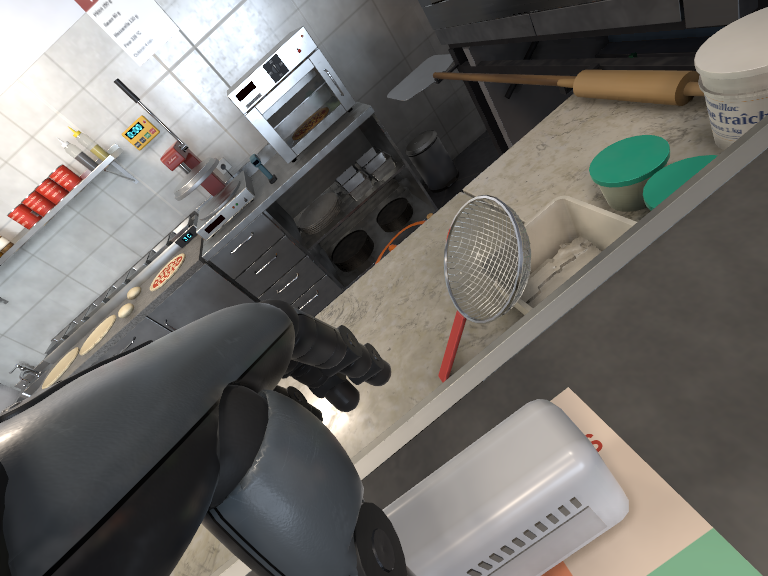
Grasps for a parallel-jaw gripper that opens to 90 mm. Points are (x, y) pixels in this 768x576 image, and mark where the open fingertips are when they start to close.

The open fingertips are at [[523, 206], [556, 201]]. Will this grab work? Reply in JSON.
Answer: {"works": false, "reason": "misses"}

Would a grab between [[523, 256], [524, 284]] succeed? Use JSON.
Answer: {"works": false, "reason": "finger_hits_object"}

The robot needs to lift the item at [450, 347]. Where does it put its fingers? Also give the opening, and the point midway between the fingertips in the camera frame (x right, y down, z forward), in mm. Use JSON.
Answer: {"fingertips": [[447, 304], [474, 308]], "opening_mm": 50, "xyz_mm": [117, 28, 584]}

